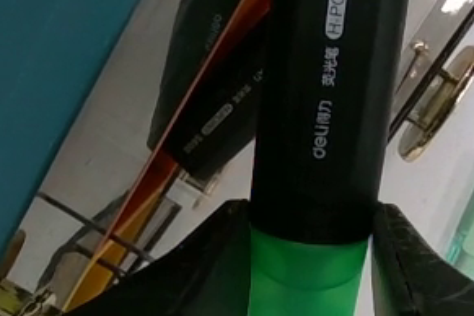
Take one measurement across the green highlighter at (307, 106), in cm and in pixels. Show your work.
True span: about 2.5 cm
Endpoints: (262, 101), (388, 116)
Apparent span = sqrt((388 - 262)^2 + (116 - 101)^2) = 127 px
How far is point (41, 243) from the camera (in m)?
0.166
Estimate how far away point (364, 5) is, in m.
0.114
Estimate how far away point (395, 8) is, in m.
0.116
